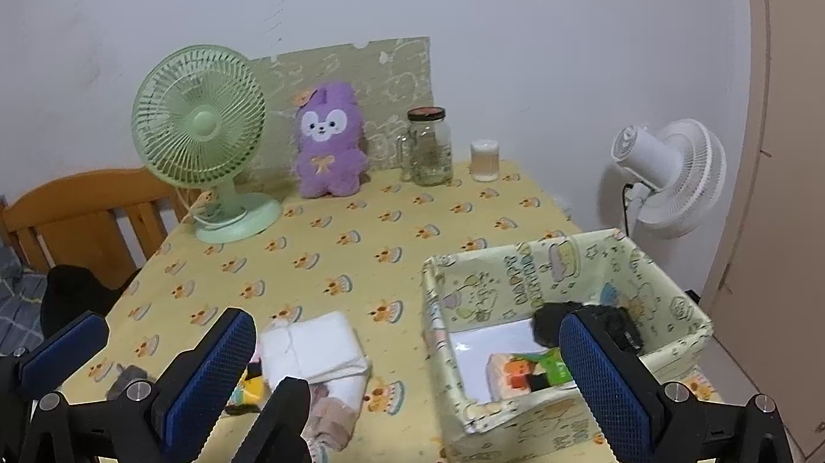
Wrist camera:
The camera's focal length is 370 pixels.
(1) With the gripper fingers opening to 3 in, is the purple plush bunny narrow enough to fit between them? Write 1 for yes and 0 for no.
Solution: 0
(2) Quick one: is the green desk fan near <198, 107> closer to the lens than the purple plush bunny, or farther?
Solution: closer
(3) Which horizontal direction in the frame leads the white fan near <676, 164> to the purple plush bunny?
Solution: left
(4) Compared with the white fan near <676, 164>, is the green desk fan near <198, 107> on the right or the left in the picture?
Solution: left
